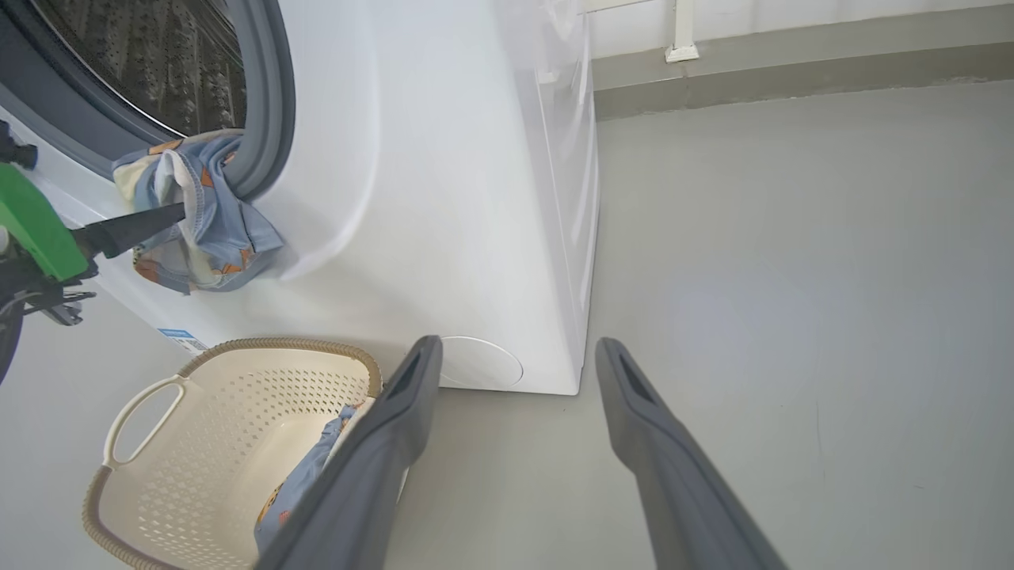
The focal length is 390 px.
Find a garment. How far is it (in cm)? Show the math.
Pixel: (215, 222)
Opposite edges: (180, 140), (219, 291)
Apparent size = √((219 − 180)² + (291 − 140)²) = 156 px
Physical size ≈ 13.2 cm
Distance = focal length × physical size / apparent size = 390 × 13.2 / 156 = 33.0 cm
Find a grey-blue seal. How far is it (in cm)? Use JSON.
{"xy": [274, 94], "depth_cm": 25.1}
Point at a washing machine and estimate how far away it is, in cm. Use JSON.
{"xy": [459, 197], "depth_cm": 25.9}
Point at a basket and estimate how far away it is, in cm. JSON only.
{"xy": [276, 345], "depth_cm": 44.3}
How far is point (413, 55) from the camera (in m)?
0.198
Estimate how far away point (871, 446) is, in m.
0.341
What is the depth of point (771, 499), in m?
0.333
